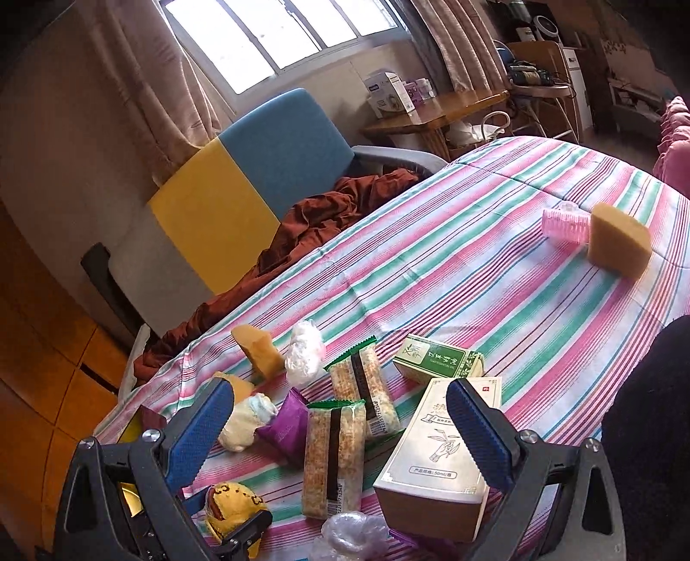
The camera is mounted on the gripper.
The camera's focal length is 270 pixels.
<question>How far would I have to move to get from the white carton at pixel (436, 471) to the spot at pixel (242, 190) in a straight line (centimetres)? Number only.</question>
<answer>97.6</answer>
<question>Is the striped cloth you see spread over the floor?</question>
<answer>No, the striped cloth is spread over a table.</answer>
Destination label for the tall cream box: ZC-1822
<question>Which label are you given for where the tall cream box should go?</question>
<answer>The tall cream box should go to ZC-1822.</answer>
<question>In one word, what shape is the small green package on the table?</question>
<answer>Rectangular</answer>
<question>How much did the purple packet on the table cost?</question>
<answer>I can't tell what the purple packet cost from this photo.</answer>
